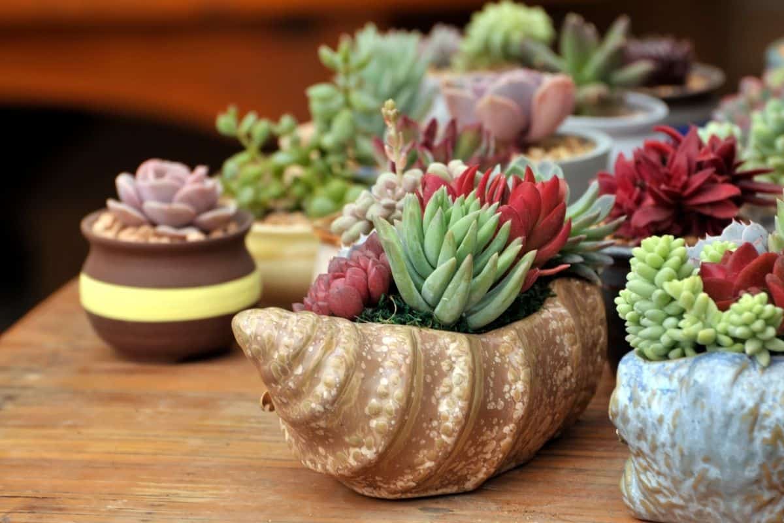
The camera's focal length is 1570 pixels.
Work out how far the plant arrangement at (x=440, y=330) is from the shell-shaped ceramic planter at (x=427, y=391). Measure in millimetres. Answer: roughly 30 millimetres
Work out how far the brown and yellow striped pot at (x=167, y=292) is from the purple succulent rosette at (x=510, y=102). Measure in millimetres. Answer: roughly 229 millimetres
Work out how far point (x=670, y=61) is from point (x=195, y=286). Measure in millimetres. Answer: roughly 539 millimetres
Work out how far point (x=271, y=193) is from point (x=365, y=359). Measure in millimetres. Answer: roughly 313 millimetres
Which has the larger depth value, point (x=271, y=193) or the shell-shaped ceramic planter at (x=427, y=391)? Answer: Point (x=271, y=193) is deeper.
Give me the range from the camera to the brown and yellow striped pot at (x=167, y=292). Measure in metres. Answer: That's 0.86 metres.
